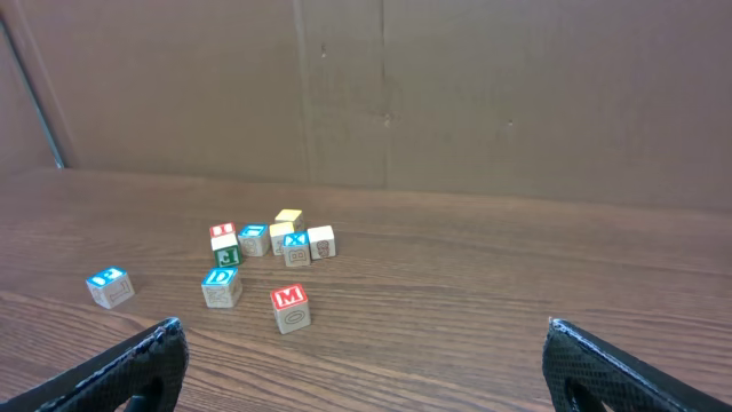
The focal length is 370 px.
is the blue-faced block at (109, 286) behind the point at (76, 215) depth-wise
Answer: no
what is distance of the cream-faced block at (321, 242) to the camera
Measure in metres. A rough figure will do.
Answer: approximately 0.46 m
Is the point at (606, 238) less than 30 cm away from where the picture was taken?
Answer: no
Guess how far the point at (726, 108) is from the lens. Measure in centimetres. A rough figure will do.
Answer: approximately 46 cm
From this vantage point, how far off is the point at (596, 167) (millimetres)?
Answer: approximately 537 mm
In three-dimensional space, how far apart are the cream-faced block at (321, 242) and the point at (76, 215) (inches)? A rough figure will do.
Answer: approximately 19 in
